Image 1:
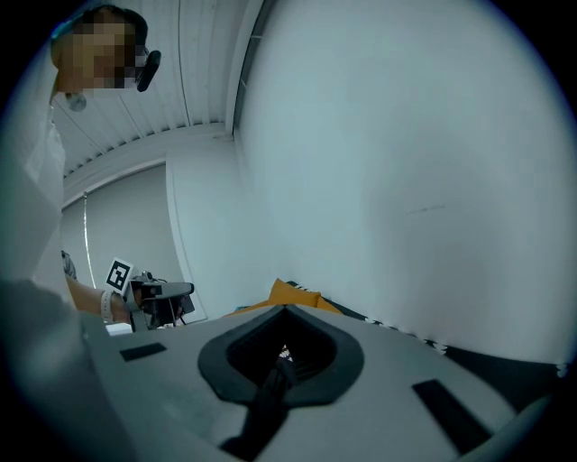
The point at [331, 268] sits 0.60 metres from the camera.
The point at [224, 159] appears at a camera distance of 1.61 metres.
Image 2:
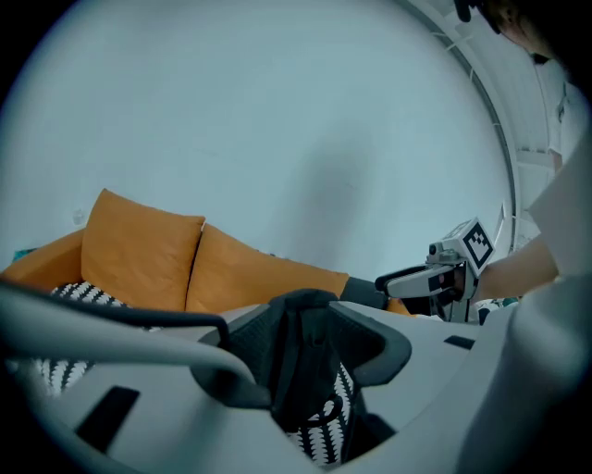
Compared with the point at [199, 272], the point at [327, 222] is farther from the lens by 0.16 metres.
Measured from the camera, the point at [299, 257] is 0.57 metres away.
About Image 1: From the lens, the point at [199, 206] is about 1.46 metres away.
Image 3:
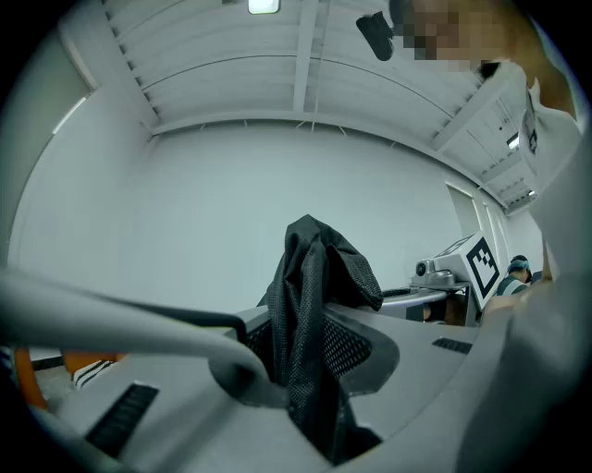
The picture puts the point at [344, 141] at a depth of 1.28 metres.
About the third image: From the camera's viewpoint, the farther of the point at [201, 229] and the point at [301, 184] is the point at [301, 184].
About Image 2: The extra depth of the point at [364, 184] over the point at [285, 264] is 0.09 metres.
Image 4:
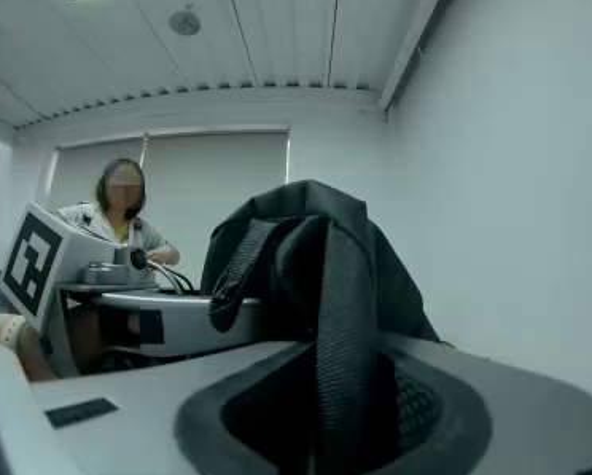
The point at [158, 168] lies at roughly 2.45 metres from the camera.
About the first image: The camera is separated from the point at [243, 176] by 1.64 metres.
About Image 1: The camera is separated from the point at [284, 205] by 0.90 metres.
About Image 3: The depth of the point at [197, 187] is 1.02 metres.
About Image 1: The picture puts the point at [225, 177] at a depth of 1.60 metres.
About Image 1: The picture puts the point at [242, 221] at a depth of 1.63 metres.
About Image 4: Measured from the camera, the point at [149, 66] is 1.77 metres away.
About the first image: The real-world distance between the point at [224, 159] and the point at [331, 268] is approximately 1.86 metres.
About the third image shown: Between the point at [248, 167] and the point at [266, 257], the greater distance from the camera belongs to the point at [248, 167].
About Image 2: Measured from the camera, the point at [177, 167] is 0.40 metres away.
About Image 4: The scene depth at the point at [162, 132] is 2.38 metres.
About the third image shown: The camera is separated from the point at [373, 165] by 1.24 metres.
